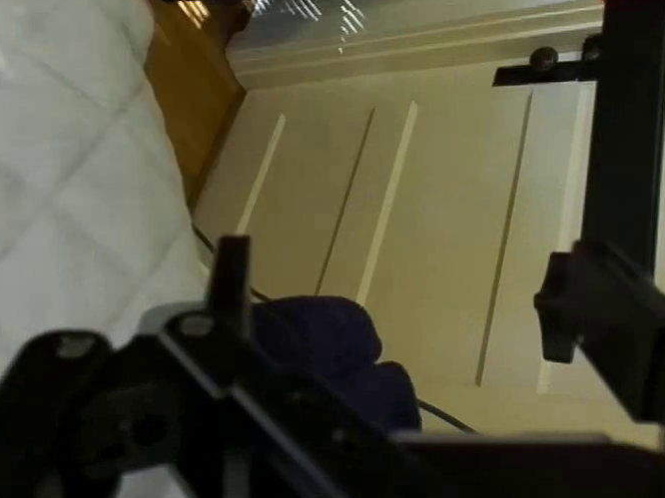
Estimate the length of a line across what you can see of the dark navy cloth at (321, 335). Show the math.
Physical size ≈ 12.1 cm
Edge pixels: (267, 301), (415, 396)
Size in the image = √((415 - 267)² + (396 - 301)²) = 176 px
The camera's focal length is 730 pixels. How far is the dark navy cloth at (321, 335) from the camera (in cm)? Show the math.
Depth = focal length · physical size / size in the image = 730 · 12.1 / 176 = 50.2 cm
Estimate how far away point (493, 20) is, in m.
1.545
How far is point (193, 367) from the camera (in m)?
0.110
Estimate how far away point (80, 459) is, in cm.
10.0
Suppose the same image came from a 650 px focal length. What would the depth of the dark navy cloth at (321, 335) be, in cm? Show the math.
Depth = focal length · physical size / size in the image = 650 · 12.1 / 176 = 44.7 cm
